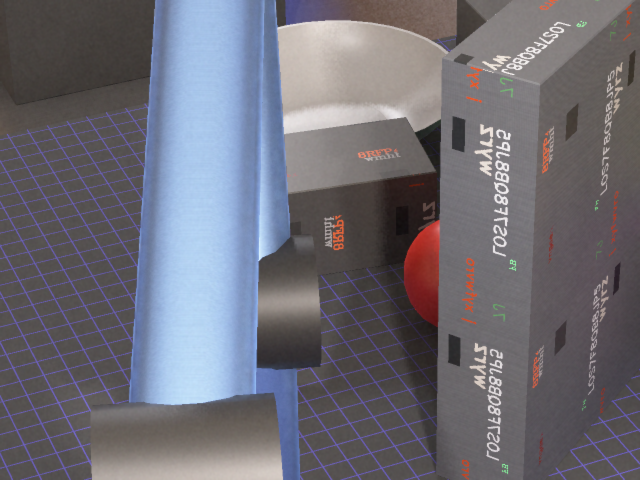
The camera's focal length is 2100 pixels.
Input: What's the camera's distance to the box near [360, 192] (meters)? Use a full sentence.
Output: From where the picture was taken, the box near [360, 192] is about 1.37m away.
Input: How far does the camera sit from the point at [7, 327] (meters)? Use a full sentence.
Output: Seen from the camera, the point at [7, 327] lies at a depth of 1.36m.
Input: Based on this photo, what's the distance between the point at [7, 327] and the box near [360, 192] (meters)? Use a full sentence.
Output: In the real scene, the point at [7, 327] and the box near [360, 192] are separated by 0.25m, point to point.
Input: Between the point at [339, 146] and the point at [286, 475], which is at greater depth? Use a full sentence.
Output: Of the point at [339, 146] and the point at [286, 475], the more distant from the viewpoint is the point at [339, 146].
Input: distance from camera to the point at [559, 399] (meters)? Use a full sentence.
Output: The distance between the lens and the point at [559, 399] is 1.20m.
Input: Has the point at [545, 442] got more than 2.4m of space between it and the camera? Write 1 for yes and 0 for no.
Output: 0
Input: What distance separates the point at [580, 11] from the camera (meters)? Use a full sentence.
Output: In camera coordinates, the point at [580, 11] has a depth of 1.11m.
Input: What distance is the point at [315, 453] from the camera at (meters)? Use a full sentence.
Output: Along the camera's viewing axis, the point at [315, 453] is 1.25m out.
